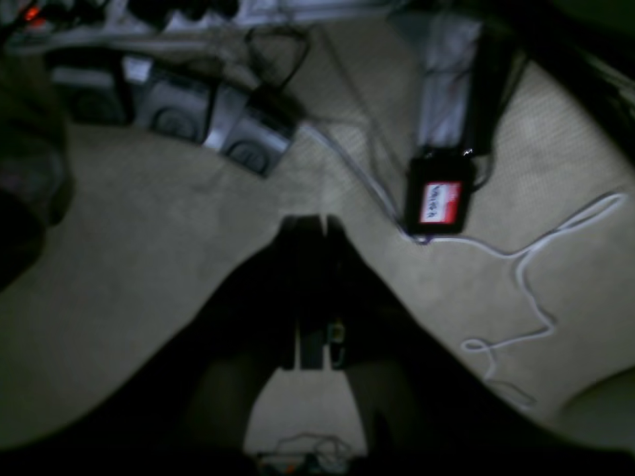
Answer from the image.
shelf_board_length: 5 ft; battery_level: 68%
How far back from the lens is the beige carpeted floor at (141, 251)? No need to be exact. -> 75 cm.
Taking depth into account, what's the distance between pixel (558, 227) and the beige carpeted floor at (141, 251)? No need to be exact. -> 85 cm.
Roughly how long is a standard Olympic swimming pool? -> An Olympic swimming pool is 50 metres long.
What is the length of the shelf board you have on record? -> 5 ft
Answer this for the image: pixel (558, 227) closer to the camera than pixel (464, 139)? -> No.
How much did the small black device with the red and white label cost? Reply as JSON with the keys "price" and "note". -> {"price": null, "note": "The photo doesn't show what the device cost."}
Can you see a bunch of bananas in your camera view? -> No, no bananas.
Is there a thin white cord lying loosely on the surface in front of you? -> Yes, there is.
